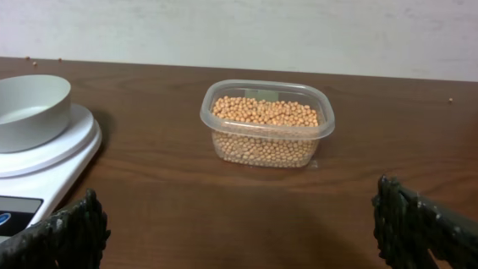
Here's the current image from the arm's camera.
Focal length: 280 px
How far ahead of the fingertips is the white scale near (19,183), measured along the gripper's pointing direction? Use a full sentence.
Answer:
In the gripper's forward direction, the gap from the tips to the white scale near (19,183) measures 15.5 cm.
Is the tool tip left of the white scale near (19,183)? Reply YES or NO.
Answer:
NO
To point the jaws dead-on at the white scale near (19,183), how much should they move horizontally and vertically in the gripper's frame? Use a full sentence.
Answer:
Aligning the claw with the white scale near (19,183) in the gripper's frame takes 22.2 cm left and 11.0 cm down.
